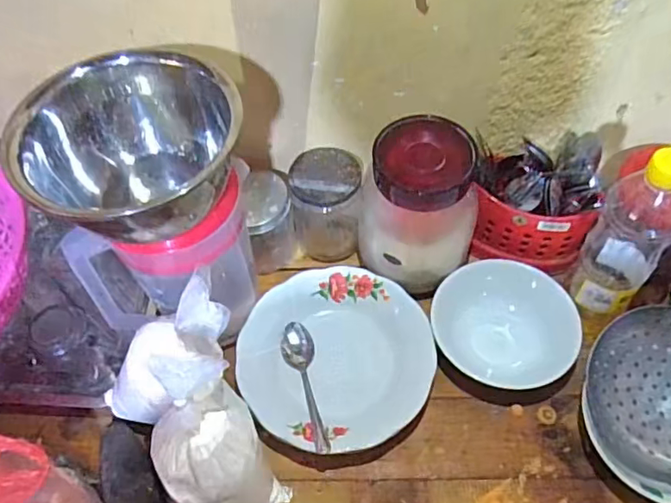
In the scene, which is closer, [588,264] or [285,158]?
[588,264]

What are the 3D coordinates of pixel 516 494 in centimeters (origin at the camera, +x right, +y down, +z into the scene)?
(17.9, 24.1, 55.3)

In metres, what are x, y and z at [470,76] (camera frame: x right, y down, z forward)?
(0.140, -0.182, 0.579)

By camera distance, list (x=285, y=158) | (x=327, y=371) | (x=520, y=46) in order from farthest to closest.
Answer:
(x=285, y=158), (x=327, y=371), (x=520, y=46)

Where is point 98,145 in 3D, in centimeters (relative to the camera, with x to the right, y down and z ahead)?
(-20.4, -9.2, 48.2)

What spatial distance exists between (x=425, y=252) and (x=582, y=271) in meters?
0.163

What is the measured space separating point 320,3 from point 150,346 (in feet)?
1.169

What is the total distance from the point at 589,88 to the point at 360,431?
1.388ft

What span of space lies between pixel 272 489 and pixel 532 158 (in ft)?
1.489

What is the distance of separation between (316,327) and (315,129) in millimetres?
227

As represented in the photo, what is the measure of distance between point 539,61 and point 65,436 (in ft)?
2.092

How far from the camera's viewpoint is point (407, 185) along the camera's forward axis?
1.839 feet

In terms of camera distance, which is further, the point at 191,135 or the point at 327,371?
the point at 327,371

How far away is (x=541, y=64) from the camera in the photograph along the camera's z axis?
0.563 meters

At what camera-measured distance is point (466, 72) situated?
57.5 centimetres

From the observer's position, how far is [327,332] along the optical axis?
63.5cm

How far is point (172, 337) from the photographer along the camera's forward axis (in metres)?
0.523

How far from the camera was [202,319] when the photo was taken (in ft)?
1.532

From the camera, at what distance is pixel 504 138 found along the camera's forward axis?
642 millimetres

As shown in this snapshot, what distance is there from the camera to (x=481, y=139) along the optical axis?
0.635 meters

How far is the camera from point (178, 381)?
44.8 centimetres

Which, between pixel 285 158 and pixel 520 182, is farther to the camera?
pixel 285 158

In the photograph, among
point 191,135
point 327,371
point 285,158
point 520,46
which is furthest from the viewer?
point 285,158
